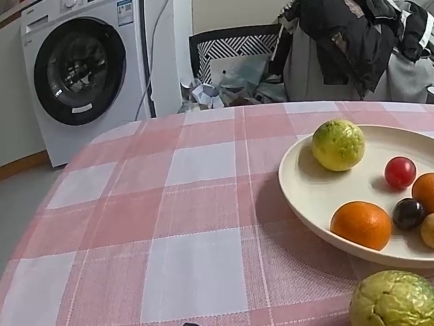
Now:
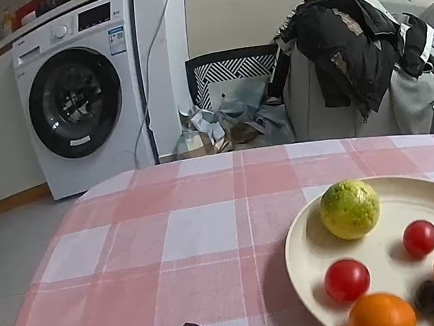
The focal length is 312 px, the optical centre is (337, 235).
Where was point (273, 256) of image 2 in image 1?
[267, 182]
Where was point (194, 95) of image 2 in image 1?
[195, 70]
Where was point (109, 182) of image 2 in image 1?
[117, 130]
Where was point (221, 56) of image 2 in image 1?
[225, 33]
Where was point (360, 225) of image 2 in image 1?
[347, 156]
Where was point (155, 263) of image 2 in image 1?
[158, 188]
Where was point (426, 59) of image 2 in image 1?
[424, 45]
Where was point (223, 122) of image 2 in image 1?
[223, 96]
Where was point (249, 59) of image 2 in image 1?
[252, 38]
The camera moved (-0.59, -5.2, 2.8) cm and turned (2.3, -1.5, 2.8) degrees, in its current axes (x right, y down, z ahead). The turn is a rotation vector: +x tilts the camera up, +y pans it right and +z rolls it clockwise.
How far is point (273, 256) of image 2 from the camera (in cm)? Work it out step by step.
Same point in image 1: (267, 182)
Lens distortion: small
With the camera's turn undone = (267, 182) rotated by (-2.3, 1.5, -2.8) degrees = (274, 198)
Disparity in y = 198 - 256 = -58 px
Pixels from centre = 198 - 235 = -37 px
Depth = (focal length * move down - pixels from centre * move ahead) / disparity = (312 * (-5.2) - (-37) * 2.8) / (-58) = (-1622.4 - (-103.6)) / (-58) = -1518.8 / (-58) = 26.2 cm
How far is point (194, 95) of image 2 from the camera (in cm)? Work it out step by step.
Same point in image 1: (195, 70)
Lens distortion: too large to triangulate
Estimated depth: about 143.9 cm
